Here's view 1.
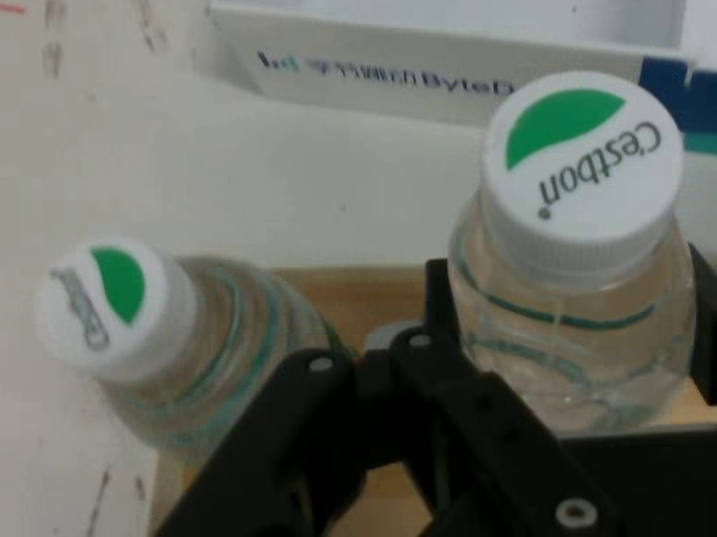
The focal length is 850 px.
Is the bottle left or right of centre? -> left
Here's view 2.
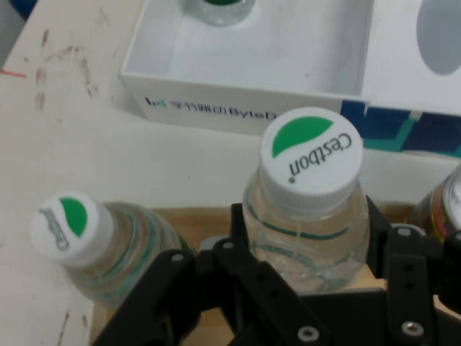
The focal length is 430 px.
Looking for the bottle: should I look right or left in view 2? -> left
